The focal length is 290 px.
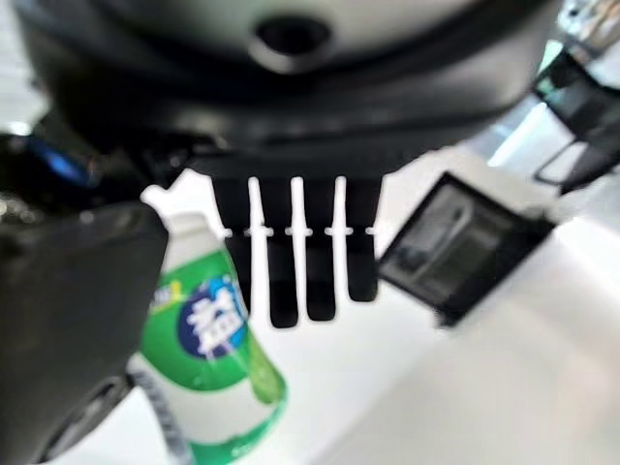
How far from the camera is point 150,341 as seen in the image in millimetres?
86

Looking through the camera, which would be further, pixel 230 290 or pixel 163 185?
pixel 230 290

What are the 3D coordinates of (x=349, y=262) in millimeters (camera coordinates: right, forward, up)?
(17, 126, -8)

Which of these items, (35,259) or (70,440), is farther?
(70,440)

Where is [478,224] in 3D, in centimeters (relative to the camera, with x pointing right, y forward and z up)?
(51.5, 89.1, 5.6)

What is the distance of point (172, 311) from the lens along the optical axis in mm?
87

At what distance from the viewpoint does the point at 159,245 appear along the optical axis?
0.227 feet

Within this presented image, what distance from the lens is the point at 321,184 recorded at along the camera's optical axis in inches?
4.35

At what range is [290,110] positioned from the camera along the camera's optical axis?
51 millimetres

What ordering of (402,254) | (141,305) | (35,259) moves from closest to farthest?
(35,259)
(141,305)
(402,254)

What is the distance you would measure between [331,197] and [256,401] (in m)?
0.079

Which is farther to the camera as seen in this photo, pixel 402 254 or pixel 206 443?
pixel 402 254

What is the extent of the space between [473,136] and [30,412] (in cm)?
11.2

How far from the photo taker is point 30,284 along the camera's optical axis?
0.166 ft

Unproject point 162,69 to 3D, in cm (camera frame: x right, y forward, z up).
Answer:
(-2.3, 4.6, 2.7)

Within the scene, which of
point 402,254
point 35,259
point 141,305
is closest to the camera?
point 35,259

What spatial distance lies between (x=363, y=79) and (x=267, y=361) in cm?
9.4

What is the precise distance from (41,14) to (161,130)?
22 mm

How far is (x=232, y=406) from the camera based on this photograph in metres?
0.095

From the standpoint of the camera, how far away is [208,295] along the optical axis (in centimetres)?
9.3

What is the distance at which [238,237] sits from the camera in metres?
0.138
